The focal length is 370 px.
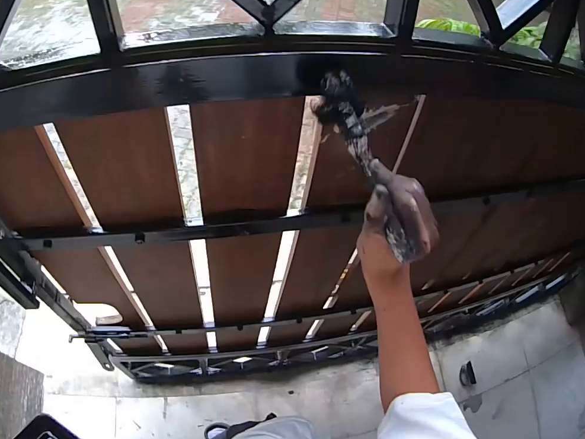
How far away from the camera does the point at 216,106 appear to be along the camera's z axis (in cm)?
40.1

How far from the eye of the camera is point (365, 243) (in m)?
0.334

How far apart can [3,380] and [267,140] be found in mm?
1326

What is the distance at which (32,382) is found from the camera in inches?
46.13

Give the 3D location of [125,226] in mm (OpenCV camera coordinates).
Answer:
(-263, 12, 534)

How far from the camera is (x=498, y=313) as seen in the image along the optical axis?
177.9 centimetres

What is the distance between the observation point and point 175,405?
1343 millimetres

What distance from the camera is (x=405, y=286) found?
14.93 inches

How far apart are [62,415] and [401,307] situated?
1.579 metres

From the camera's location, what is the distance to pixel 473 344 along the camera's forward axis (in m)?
1.661

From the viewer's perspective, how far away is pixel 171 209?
0.521 m

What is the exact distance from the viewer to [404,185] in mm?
296

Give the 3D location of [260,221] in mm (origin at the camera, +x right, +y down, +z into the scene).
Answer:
(-52, 3, 598)

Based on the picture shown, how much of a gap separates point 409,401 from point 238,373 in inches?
48.90

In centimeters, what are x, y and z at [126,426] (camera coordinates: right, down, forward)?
(-62.9, 89.2, 123.4)
